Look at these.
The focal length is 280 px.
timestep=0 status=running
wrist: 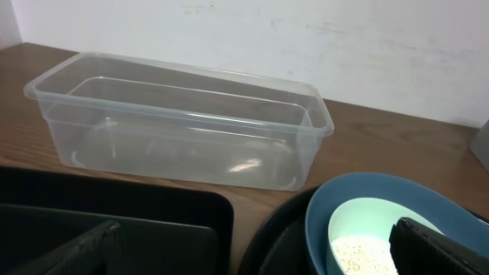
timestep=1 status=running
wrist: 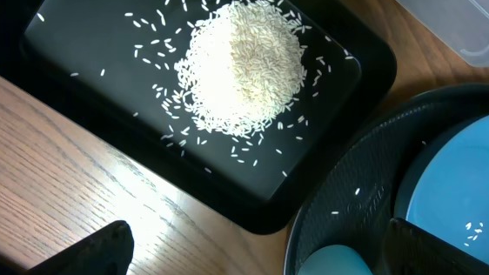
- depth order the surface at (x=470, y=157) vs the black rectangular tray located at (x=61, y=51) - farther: The surface at (x=470, y=157)
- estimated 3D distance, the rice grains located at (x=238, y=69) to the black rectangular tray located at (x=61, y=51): 143 millimeters
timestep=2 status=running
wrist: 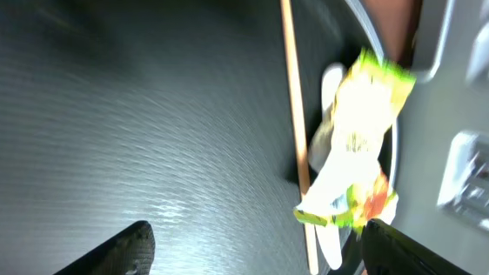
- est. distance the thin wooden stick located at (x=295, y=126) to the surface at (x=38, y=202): 163 millimeters
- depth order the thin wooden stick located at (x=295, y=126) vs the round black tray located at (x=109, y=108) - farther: The thin wooden stick
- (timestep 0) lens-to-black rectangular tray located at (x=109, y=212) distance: 286 millimeters
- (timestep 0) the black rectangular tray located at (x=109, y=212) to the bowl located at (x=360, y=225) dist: 254 millimeters
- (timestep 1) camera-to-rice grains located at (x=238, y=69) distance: 244 millimeters
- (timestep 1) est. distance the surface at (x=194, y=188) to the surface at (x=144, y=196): 53 millimeters
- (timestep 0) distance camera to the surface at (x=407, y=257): 85 millimeters
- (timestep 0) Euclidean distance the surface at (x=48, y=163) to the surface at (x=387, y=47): 578 millimeters
